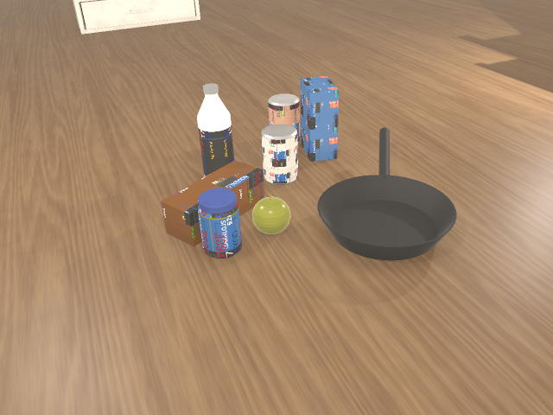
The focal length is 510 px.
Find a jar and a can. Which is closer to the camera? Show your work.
Jar: pixel (219, 223), depth: about 82.6 cm
Can: pixel (280, 154), depth: about 103.8 cm
Comparison: 82.6 < 103.8
Closer to the camera: jar
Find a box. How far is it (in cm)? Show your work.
Pixel: (319, 118)
Endpoints: (319, 77), (320, 160)
Apparent span = sqrt((320 - 319)^2 + (160 - 77)^2) = 83 px
Actual span: about 18.4 cm
Distance = focal length * actual span / apparent span = 510 * 18.4 / 83 = 113.1 cm
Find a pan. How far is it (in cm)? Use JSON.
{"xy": [386, 213], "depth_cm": 96.4}
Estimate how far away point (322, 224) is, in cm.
94.7
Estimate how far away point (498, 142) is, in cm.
121.6
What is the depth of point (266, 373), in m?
0.660
